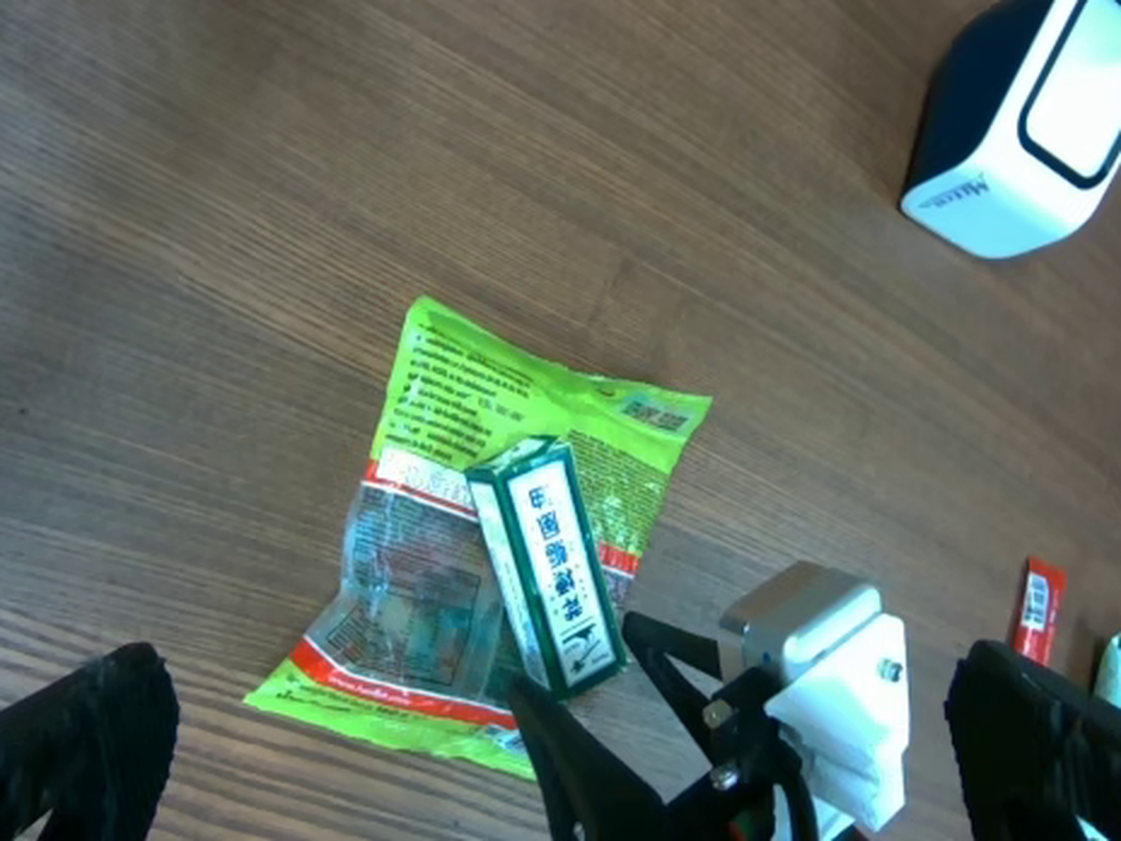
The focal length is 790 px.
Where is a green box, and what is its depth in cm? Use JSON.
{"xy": [525, 489], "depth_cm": 28.4}
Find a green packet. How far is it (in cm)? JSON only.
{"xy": [402, 668], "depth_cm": 28.0}
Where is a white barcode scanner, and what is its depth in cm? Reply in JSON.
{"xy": [1056, 66], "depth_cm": 37.1}
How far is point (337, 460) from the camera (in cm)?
30.3
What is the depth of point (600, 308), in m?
0.352
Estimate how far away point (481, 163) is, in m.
0.329
